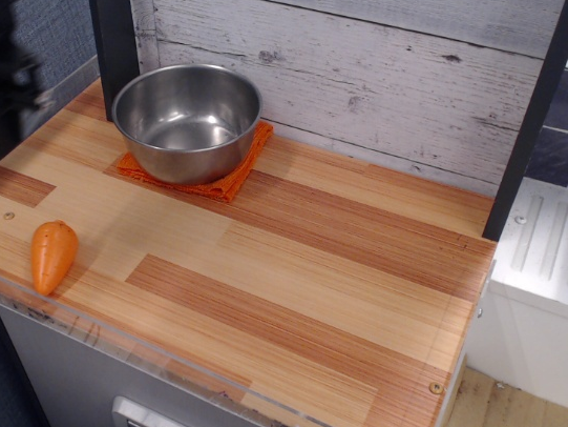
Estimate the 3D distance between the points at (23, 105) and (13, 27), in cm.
4.9
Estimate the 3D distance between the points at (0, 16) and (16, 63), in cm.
3.9
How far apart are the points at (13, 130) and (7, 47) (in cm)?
5.6
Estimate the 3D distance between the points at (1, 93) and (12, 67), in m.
0.02
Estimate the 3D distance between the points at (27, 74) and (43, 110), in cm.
2.1
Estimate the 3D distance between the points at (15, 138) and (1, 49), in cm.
6.1
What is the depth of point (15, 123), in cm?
37.8
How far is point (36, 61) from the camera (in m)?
0.33
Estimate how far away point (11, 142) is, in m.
0.38
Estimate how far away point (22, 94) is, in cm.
34.0
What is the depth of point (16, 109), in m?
0.37
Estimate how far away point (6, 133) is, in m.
0.37
